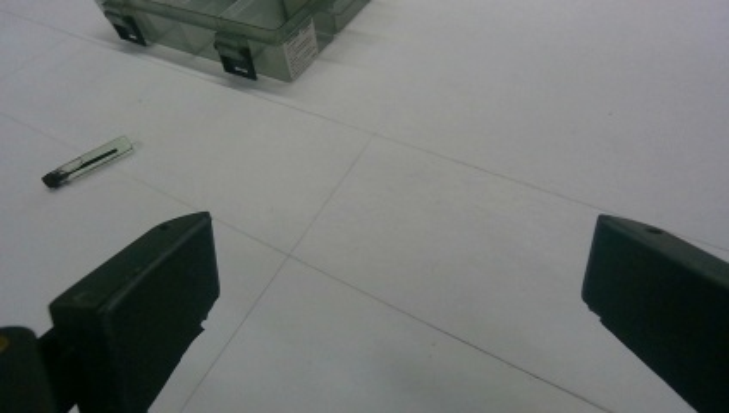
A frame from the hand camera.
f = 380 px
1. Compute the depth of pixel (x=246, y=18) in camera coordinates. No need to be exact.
264 mm
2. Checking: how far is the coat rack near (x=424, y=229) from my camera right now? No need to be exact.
I don't see any coat rack in this image.
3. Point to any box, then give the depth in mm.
(x=232, y=28), 240 mm
